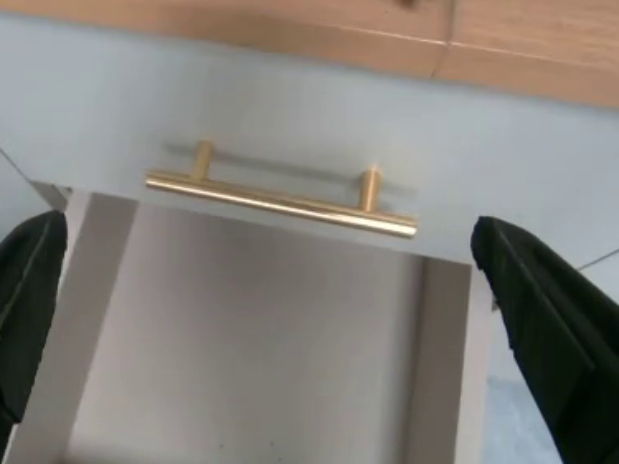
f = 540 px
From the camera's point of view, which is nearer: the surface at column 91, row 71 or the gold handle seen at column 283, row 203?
The closer one is the surface at column 91, row 71.

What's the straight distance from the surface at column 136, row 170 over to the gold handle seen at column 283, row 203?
It's about 12.1 cm.

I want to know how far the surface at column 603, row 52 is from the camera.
I'd say 21.0 cm.

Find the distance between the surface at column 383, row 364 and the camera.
I'd estimate 55.3 cm.

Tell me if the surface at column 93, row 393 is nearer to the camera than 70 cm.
yes

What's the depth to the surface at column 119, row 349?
Somewhere near 52.7 cm.

